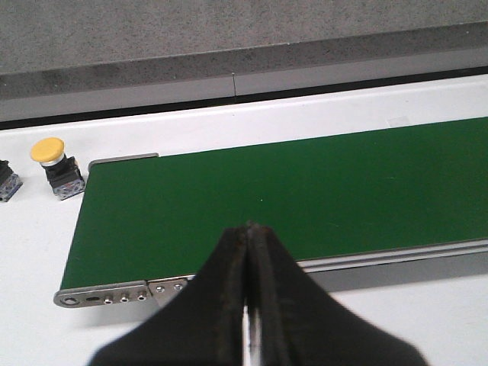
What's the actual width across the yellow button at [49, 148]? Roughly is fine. 4 cm.
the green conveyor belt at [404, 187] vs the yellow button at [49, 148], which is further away The yellow button.
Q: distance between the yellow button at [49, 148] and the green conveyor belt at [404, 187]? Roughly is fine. 39 cm.
